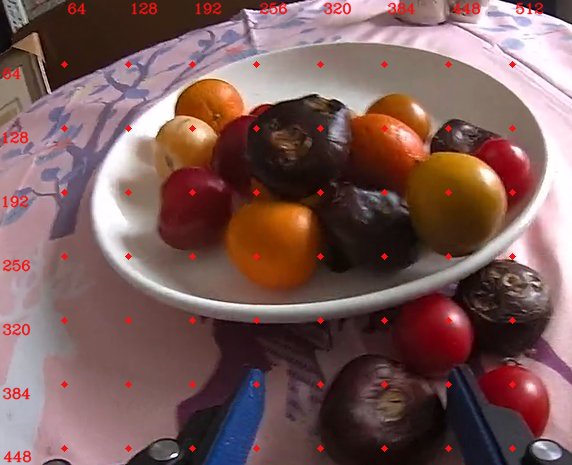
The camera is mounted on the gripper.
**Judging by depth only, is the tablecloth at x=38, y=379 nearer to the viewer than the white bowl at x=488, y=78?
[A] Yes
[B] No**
A

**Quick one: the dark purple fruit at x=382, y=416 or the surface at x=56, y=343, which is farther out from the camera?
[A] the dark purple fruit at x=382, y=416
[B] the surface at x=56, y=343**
B

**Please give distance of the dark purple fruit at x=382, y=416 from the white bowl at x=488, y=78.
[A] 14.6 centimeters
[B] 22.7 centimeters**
B

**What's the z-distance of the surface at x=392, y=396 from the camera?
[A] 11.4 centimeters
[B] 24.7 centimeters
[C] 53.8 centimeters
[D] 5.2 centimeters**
A

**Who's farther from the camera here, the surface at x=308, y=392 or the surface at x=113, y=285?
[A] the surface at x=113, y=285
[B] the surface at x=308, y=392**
A

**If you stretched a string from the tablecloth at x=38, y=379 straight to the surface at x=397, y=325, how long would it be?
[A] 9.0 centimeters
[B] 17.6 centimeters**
B

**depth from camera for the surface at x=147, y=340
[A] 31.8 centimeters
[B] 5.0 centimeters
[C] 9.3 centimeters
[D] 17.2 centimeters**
D

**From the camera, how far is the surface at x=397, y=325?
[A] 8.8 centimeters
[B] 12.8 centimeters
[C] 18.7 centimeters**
B

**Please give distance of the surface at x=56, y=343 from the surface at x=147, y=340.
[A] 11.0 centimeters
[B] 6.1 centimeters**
B

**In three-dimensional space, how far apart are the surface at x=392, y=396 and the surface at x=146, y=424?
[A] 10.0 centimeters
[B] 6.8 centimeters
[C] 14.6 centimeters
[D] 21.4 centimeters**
A

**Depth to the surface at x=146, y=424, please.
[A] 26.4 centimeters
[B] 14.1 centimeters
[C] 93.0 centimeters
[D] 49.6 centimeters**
B

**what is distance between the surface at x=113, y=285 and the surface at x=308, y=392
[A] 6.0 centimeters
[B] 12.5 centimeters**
B

